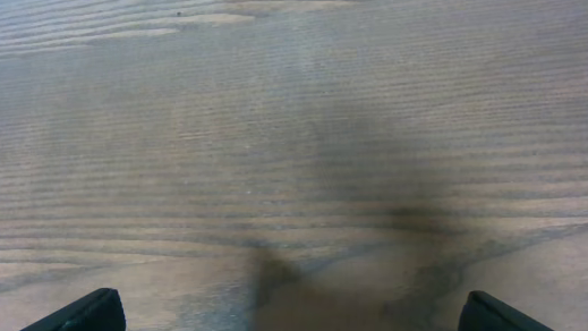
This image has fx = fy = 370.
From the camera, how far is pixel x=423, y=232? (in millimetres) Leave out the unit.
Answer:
179
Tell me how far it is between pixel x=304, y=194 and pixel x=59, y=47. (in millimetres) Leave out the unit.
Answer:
248
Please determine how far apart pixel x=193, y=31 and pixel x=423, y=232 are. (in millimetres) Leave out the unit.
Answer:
221
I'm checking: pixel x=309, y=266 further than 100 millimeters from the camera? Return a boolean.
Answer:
True
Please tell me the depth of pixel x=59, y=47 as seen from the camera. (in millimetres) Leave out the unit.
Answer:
298
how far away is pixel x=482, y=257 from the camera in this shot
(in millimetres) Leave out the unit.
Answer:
170
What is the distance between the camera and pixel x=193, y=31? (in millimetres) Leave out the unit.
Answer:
283
